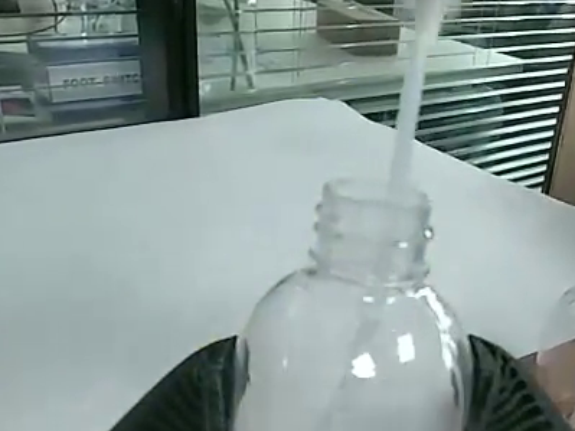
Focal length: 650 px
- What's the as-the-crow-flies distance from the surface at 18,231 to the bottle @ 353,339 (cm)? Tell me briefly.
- Straight-line distance, the surface at 18,231 to the bottle @ 353,339: 37 cm.
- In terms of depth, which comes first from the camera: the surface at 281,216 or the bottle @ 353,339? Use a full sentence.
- Between the surface at 281,216 and the bottle @ 353,339, the one more in the foreground is the bottle @ 353,339.
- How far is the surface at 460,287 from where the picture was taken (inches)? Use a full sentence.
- From the lens, the surface at 460,287 is about 16 in away.
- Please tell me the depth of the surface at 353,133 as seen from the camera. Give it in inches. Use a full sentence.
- From the viewpoint of this photo, the surface at 353,133 is 25 in away.
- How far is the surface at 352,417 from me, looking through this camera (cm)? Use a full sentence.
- From where the picture was taken, the surface at 352,417 is about 11 cm away.
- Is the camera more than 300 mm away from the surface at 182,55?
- Yes.
